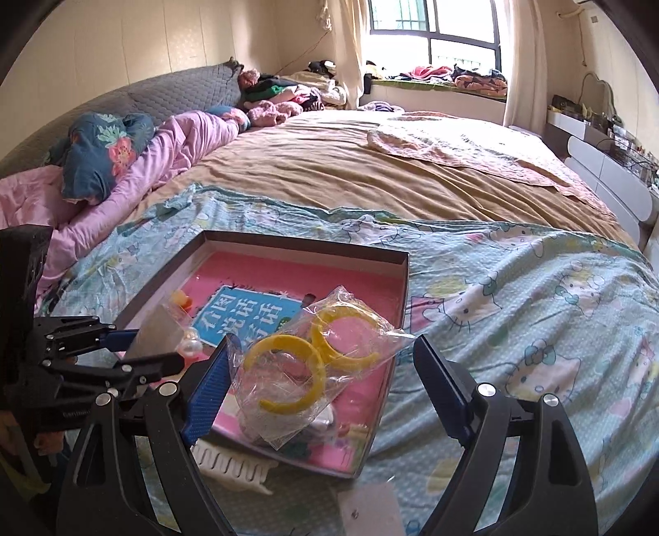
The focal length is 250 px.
How far away does point <527, 379> sit from the point where this was shot?
1) 78 millimetres 2) 159 millimetres
Answer:
2
Given the bed at <515, 289> and point <334, 449>, return the one farther from the camera.
1) the bed at <515, 289> 2) point <334, 449>
Answer:
1
what is distance between point <368, 350> and point <527, 379>
1) 182 millimetres 2) 125 millimetres 3) 86 millimetres 4) 266 millimetres
Answer:
1
How long would a straight line from the bed at <515, 289> to point <262, 110> be?
1) 8189 millimetres 2) 1699 millimetres 3) 17979 millimetres 4) 3730 millimetres
Answer:
2
Checking: how far is point <380, 198> from my camera right now?
1) 445 millimetres 2) 930 millimetres 3) 1945 millimetres 4) 213 millimetres
Answer:
1
does point <368, 350> sit further than 150 millimetres away from the lens
1) Yes 2) No
Answer:
2
Report the depth difference of point <262, 110> with respect to point <253, 421>.
1) 1284 millimetres 2) 668 millimetres
Answer:
1
Along the viewing direction, how far away is point <499, 318>?
1) 343 millimetres 2) 208 millimetres
Answer:
2
